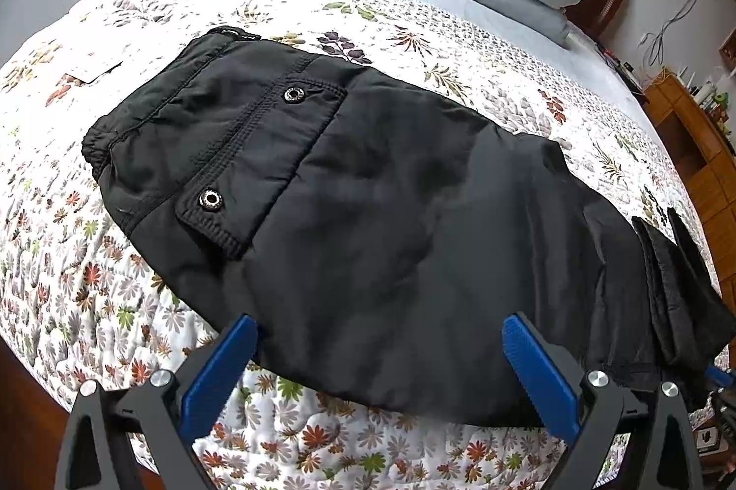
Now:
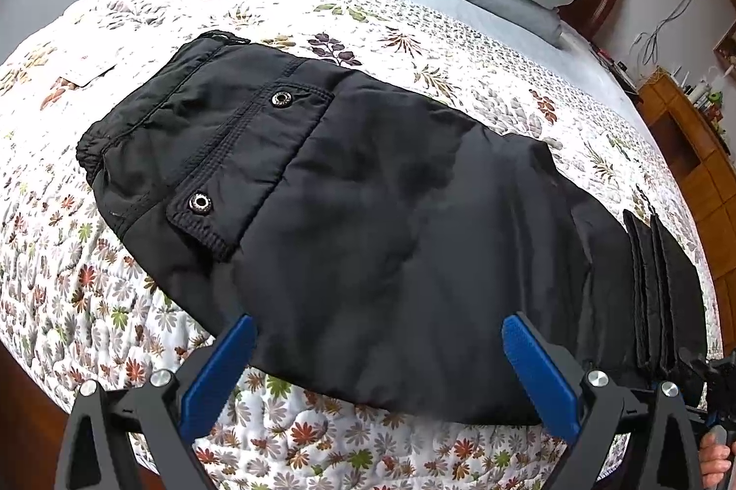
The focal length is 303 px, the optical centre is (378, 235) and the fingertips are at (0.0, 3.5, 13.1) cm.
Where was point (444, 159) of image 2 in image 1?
[458, 156]
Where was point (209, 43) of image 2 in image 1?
[219, 38]
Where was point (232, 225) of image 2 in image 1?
[243, 222]
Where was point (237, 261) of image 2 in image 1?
[249, 260]
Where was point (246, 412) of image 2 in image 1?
[256, 415]
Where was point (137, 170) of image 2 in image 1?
[145, 165]
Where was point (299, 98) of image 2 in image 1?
[312, 94]
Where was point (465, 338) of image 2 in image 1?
[481, 338]
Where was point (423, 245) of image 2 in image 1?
[437, 244]
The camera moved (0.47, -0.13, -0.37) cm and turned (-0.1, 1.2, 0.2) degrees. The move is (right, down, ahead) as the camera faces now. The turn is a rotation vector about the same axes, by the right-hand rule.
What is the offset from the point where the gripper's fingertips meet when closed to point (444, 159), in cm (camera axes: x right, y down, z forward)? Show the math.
In image 1: (458, 156)
Lens distortion: small
With the camera's turn undone = (458, 156) rotated by (0.1, -1.2, -0.2) degrees = (451, 156)
Shift in x = 451 - 444 = 7 px, too small to triangulate
Depth by eye ~ 21.4 cm
Right of the camera ~ 4.8 cm
Down from the camera ~ -5.6 cm
Offset = (right, down, depth) - fingertips = (4.8, -5.6, 21.4) - (0.0, 3.5, 13.1) = (4.8, -9.1, 8.3) cm
Between the fingers? no
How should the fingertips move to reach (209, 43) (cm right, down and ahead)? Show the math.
In image 1: (219, 38)
Lens distortion: too large to triangulate
Depth by eye ~ 17.9 cm
Right of the camera ~ -13.6 cm
Down from the camera ~ -15.4 cm
Offset = (right, down, depth) - fingertips = (-13.6, -15.4, 17.9) - (0.0, 3.5, 13.1) = (-13.6, -18.9, 4.8) cm
Between the fingers? no
